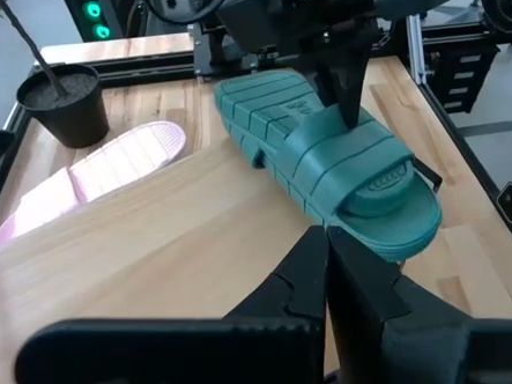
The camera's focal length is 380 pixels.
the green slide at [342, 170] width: 0.104 metres.
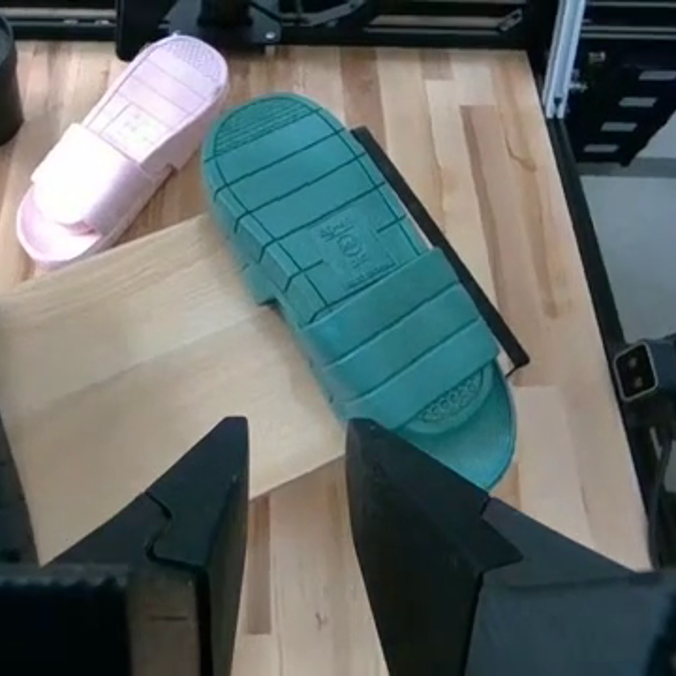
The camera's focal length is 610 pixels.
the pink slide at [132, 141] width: 0.091 metres.
